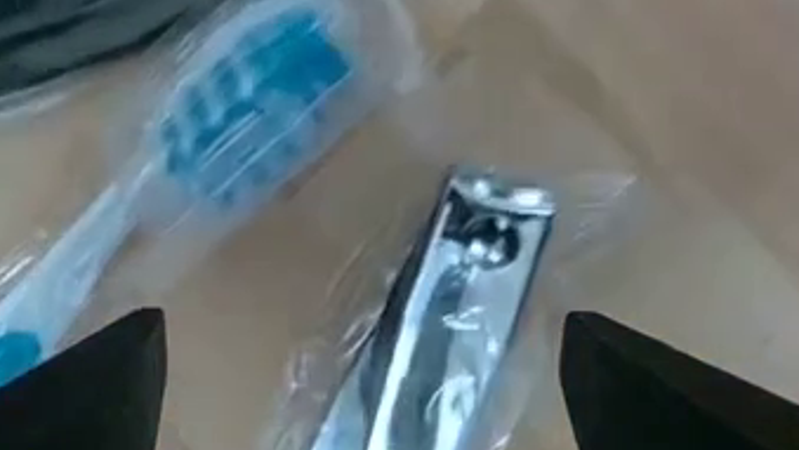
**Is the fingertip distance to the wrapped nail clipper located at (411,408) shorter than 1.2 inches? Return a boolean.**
True

